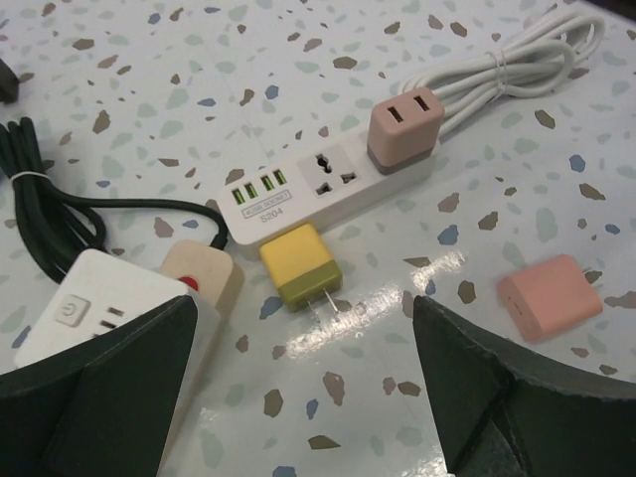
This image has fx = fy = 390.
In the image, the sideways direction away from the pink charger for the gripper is left.
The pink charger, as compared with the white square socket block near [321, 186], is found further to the right in the image.
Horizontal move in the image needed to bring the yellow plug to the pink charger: right.
